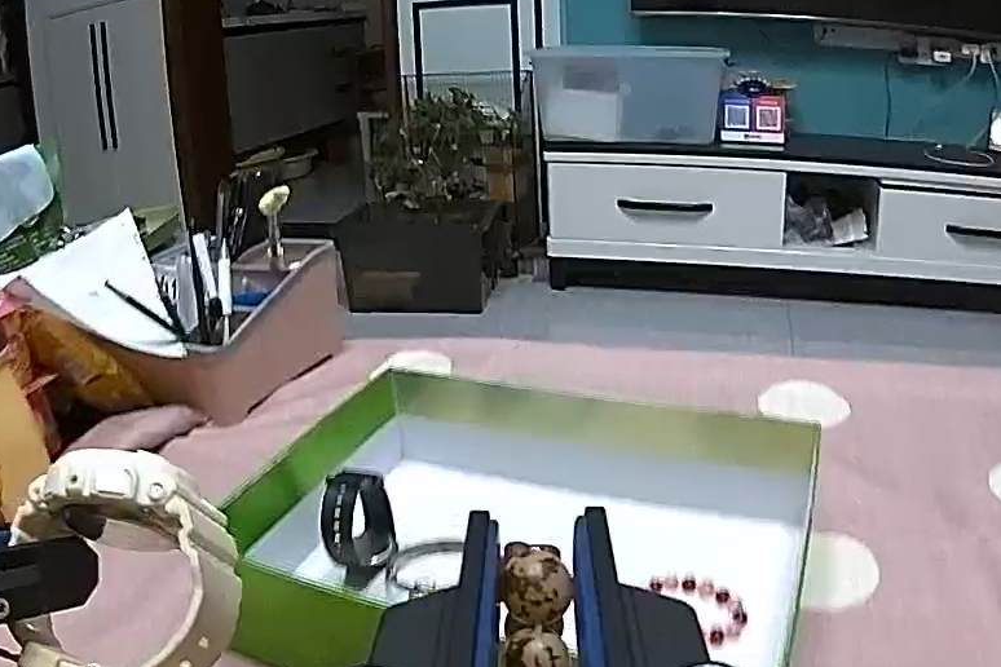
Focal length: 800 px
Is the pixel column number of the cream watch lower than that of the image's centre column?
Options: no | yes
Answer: yes
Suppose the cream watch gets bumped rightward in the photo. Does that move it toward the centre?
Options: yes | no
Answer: yes
